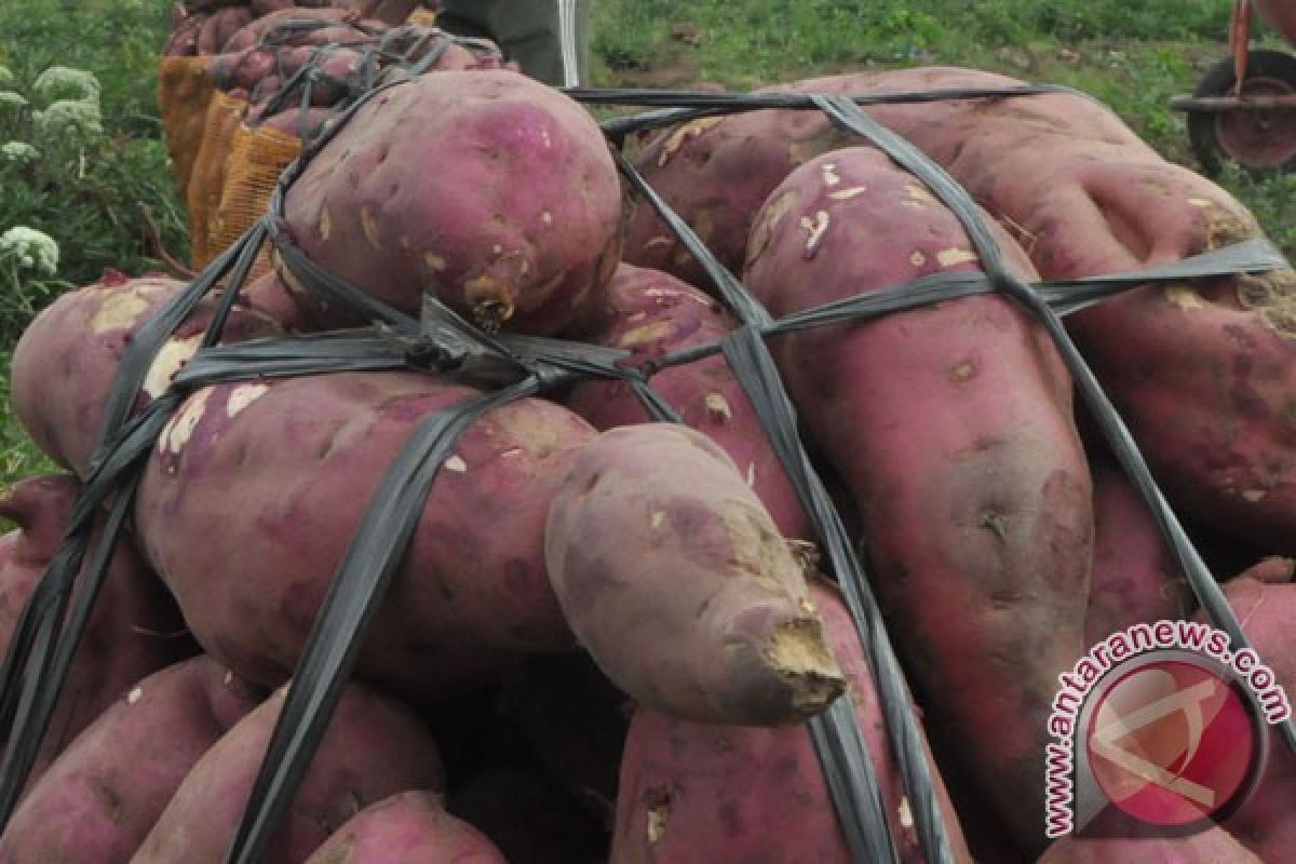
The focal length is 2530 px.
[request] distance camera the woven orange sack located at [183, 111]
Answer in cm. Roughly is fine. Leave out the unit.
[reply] 372
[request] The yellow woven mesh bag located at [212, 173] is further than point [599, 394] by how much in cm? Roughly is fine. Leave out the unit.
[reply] 144
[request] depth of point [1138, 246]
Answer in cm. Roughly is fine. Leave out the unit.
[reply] 212
